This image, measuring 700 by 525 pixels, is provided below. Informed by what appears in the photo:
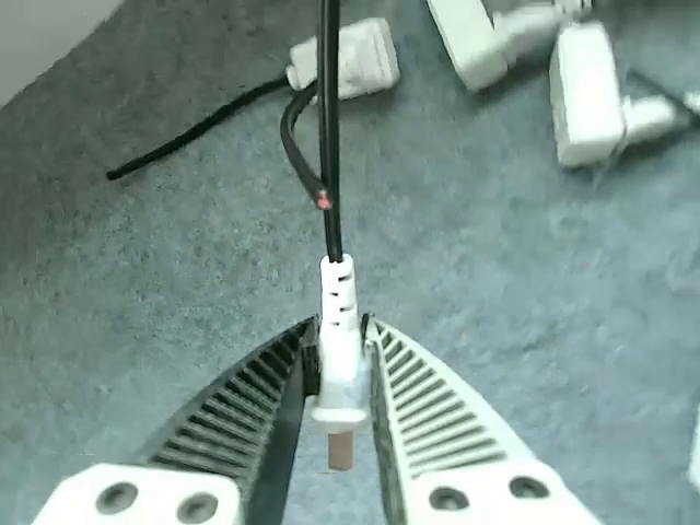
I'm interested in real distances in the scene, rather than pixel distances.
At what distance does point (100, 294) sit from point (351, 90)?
7.77 inches

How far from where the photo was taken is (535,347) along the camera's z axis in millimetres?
229

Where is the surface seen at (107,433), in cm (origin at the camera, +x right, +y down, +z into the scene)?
(-14.4, 10.1, 29.6)

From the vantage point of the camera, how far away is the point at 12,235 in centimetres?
33.0

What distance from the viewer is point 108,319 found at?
0.302 meters

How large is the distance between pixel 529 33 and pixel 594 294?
0.385 ft

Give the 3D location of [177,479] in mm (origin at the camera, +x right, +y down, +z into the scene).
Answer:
(-26, 32, 74)

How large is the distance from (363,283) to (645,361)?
0.433 feet

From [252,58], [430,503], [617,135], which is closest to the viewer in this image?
[430,503]

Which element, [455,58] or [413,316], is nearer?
[455,58]

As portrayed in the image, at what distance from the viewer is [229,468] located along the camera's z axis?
8.1 cm

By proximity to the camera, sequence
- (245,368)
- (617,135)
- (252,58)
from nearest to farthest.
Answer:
1. (245,368)
2. (617,135)
3. (252,58)

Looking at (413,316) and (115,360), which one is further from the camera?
(115,360)

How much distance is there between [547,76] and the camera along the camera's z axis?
23.2 centimetres

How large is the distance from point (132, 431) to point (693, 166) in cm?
31.8

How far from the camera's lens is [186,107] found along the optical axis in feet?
0.962

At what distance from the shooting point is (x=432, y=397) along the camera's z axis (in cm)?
9.8

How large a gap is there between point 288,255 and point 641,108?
176mm

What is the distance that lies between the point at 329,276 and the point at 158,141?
0.219 m

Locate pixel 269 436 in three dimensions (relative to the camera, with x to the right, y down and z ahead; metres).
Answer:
(-0.015, 0.031, 0.090)

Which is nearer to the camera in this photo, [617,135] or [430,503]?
[430,503]

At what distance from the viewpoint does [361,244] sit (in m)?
0.257

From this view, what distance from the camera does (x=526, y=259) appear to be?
0.762ft
